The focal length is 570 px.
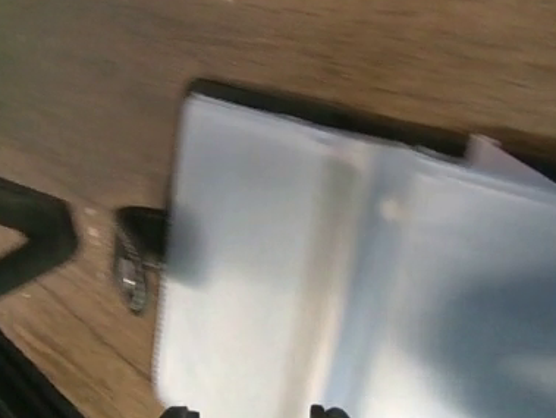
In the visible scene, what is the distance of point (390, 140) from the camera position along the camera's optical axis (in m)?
0.13

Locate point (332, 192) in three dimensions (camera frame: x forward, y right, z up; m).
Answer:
(0.126, 0.012, 0.003)

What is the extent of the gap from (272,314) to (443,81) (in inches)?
2.61

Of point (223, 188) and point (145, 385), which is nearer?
point (223, 188)

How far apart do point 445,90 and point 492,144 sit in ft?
0.05

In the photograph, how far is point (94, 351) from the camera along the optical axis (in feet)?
0.74

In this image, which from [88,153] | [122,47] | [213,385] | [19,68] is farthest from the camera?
[19,68]

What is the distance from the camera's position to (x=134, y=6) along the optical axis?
188 millimetres

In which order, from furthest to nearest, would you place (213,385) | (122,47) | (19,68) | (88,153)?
(19,68) > (88,153) > (122,47) > (213,385)

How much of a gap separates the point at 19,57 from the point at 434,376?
0.738ft

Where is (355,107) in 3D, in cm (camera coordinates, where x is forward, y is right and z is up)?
(13.1, 1.7, 2.3)

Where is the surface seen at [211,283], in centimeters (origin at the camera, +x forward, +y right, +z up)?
(15.5, -1.8, -2.0)

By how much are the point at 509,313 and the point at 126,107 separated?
0.467 ft

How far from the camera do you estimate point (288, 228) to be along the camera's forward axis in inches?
5.30

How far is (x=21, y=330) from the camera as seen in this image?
278mm

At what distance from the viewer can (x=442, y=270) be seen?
109 mm

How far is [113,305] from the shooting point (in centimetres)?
21.3

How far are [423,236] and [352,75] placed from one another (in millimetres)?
42

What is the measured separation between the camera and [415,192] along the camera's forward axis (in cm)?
11.2

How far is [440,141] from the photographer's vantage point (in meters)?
0.12

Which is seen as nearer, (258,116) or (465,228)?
(465,228)

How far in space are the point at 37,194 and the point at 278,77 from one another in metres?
0.07

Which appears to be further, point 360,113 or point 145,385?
point 145,385
